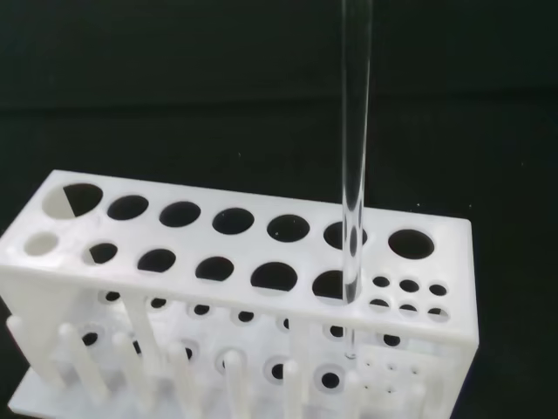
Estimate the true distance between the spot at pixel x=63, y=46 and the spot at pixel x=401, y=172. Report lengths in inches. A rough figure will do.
approx. 16 inches
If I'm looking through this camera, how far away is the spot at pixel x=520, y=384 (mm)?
approx. 297 millimeters
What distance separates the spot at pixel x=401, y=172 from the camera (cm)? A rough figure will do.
approx. 43 centimeters
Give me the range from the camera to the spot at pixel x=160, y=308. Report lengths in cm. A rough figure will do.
approx. 33 centimeters
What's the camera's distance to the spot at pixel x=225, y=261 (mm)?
approx. 256 millimeters
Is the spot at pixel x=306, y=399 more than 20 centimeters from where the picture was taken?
yes
